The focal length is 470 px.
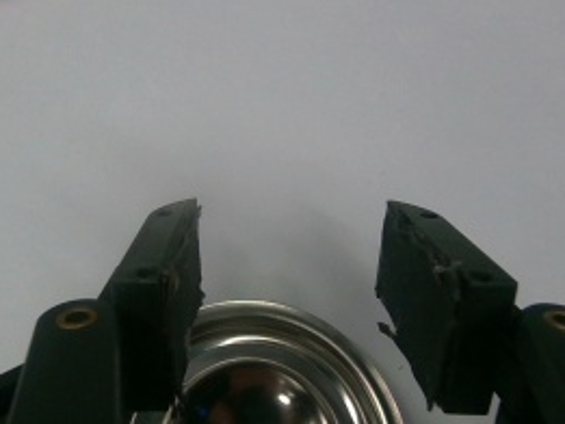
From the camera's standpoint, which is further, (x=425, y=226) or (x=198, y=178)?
(x=198, y=178)

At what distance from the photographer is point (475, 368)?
0.08 m

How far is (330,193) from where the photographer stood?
0.540 feet

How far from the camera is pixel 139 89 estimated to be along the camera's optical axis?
18.1cm

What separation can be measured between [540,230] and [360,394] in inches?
3.86

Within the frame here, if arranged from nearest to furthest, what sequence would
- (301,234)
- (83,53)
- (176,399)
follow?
(176,399) → (301,234) → (83,53)

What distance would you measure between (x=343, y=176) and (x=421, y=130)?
0.126 ft

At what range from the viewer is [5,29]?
19.1 cm

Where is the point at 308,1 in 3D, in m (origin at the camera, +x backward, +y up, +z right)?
(-0.217, 0.096, 0.011)

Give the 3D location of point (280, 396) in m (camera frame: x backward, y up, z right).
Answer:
(-0.097, -0.038, -0.001)

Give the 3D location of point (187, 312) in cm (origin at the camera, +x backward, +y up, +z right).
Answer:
(-8.4, -1.8, -1.7)

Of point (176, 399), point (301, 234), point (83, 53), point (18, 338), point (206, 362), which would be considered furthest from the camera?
point (83, 53)

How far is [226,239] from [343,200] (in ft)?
0.14

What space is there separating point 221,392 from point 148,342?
31 mm

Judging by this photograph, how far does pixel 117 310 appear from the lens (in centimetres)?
7.0

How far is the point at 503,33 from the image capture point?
0.22 metres

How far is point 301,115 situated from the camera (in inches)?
7.14

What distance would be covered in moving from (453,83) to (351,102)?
45mm

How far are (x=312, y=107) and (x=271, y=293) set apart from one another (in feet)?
0.26

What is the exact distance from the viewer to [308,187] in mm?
165

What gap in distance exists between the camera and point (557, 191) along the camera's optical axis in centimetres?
17.5

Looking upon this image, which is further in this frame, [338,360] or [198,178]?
[198,178]
